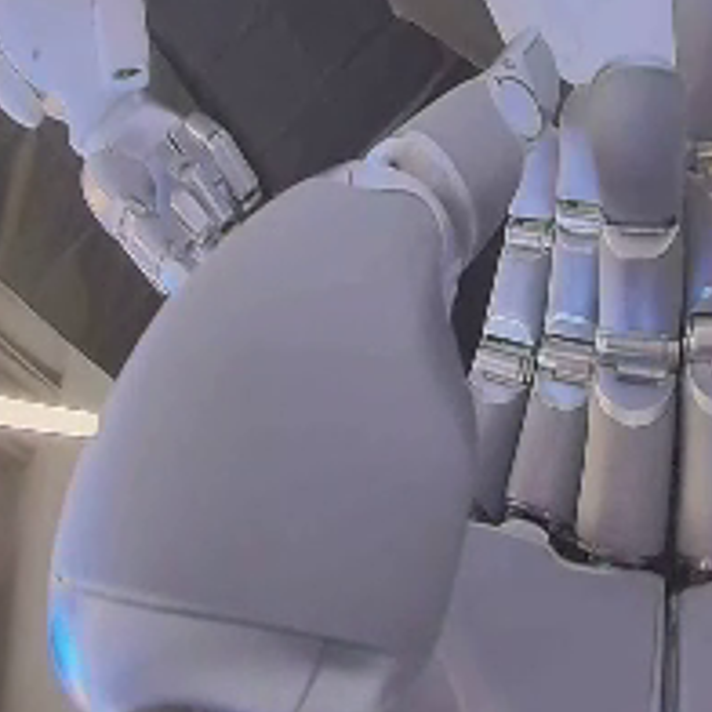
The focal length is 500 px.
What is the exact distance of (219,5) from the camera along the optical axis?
105.7 cm

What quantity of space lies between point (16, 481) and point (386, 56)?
6.937 ft

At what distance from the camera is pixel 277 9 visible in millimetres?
1109

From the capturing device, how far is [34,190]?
1131mm

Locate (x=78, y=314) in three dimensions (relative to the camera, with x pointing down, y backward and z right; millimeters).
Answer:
(-73, -1391, -859)

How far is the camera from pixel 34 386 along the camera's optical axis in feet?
7.833

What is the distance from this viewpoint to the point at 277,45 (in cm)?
115.6

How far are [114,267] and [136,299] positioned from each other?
11.4cm

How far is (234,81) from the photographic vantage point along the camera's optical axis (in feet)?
3.854

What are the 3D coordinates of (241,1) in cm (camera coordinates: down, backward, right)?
(-69.2, -106.4, -30.2)

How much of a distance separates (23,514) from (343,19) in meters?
1.993

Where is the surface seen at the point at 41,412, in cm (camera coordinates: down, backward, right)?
(22.4, -175.4, -124.2)

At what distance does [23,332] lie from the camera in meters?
2.346

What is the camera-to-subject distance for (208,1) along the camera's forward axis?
1.045 m

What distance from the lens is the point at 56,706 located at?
1.318 meters
